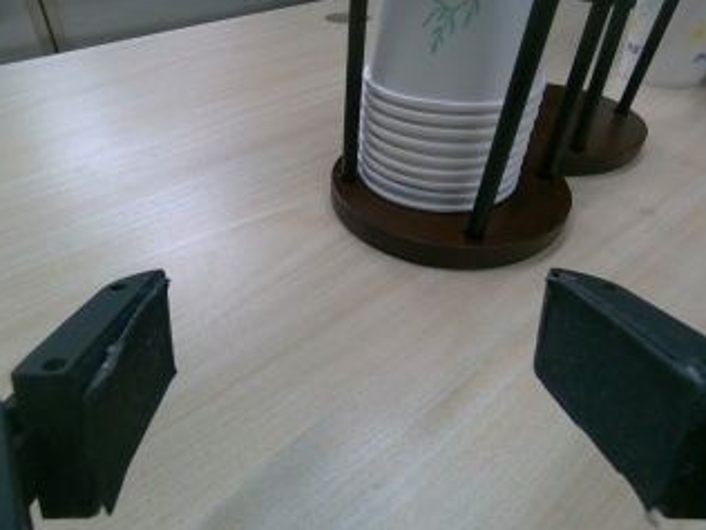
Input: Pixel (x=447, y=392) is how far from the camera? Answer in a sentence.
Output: I'd estimate 0.150 m.
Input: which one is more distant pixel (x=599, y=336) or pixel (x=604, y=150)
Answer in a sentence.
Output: Pixel (x=604, y=150) is farther.
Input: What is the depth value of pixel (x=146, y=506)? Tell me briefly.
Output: 0.117 m, roughly.
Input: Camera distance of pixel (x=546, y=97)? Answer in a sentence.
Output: Its depth is about 0.313 m.
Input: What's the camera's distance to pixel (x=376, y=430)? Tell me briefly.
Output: 0.138 m, roughly.
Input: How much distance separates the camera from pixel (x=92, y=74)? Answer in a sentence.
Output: I'd say 0.363 m.
